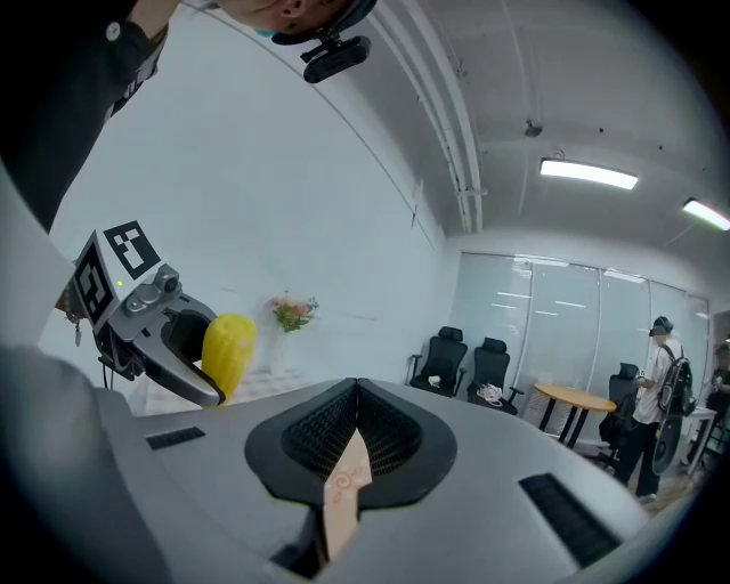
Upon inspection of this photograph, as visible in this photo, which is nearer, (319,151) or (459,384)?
(319,151)

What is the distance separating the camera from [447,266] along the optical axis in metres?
2.462

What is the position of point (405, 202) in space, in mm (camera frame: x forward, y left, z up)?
(1404, -361, 793)

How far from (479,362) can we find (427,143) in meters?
2.800

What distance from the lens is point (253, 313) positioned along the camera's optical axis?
59.8cm

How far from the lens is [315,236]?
77.3cm

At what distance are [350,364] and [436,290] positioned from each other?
1.841 meters

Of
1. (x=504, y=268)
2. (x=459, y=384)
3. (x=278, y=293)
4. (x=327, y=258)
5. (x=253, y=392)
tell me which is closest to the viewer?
(x=253, y=392)

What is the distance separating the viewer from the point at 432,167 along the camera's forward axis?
6.235 feet

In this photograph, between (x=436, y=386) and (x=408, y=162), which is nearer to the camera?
(x=408, y=162)

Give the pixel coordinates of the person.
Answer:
(662, 400)

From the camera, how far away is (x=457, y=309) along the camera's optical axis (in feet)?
7.476

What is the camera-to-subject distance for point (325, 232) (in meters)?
0.815

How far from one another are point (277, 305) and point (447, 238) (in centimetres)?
268.5

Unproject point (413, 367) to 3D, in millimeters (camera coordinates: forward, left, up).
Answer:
(2190, -665, -1035)

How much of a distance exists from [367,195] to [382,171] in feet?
0.949

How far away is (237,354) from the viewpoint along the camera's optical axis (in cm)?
11.8

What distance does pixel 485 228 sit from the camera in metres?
2.229
